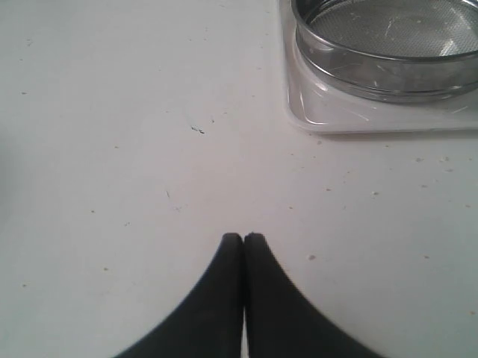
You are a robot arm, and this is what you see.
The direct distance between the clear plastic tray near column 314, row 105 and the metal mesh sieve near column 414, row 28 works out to 16 cm.
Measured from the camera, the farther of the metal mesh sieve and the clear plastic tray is the metal mesh sieve.
